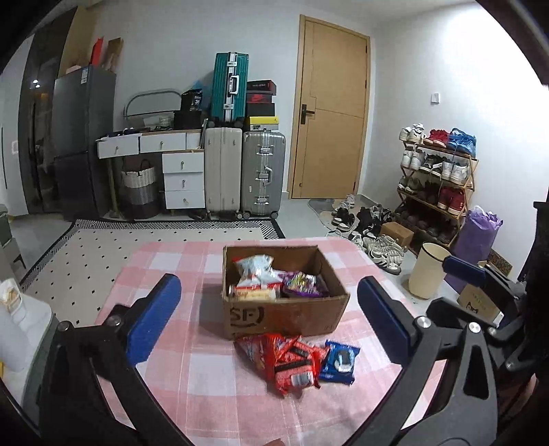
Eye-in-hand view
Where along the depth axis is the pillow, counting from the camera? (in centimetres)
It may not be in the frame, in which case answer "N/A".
N/A

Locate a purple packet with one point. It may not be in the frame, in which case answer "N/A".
(305,284)

